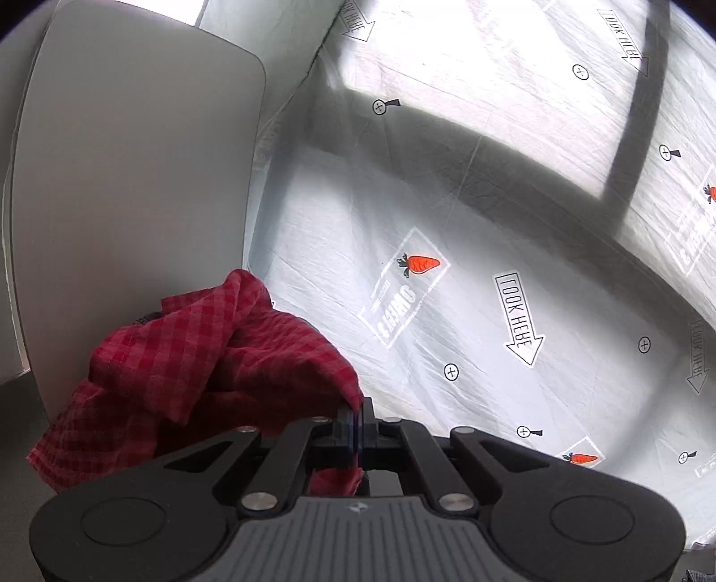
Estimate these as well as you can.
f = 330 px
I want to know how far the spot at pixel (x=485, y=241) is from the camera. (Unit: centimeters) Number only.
48
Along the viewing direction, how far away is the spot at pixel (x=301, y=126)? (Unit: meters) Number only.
0.51
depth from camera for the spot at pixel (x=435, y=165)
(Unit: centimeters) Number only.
47
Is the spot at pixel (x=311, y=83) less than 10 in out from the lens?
no
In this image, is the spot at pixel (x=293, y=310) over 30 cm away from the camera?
yes
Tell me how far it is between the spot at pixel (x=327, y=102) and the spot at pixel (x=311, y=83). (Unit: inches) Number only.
2
